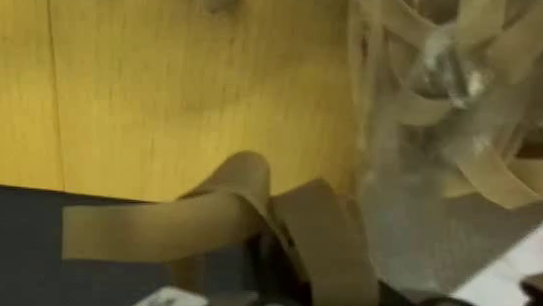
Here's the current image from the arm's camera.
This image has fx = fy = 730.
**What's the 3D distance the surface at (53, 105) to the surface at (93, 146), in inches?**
Straight line: 1.6 in.

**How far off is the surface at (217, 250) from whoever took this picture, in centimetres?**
I'd estimate 17.4 cm.

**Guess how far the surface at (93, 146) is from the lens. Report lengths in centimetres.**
I'd say 49.2 cm.

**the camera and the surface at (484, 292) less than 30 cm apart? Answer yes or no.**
No.

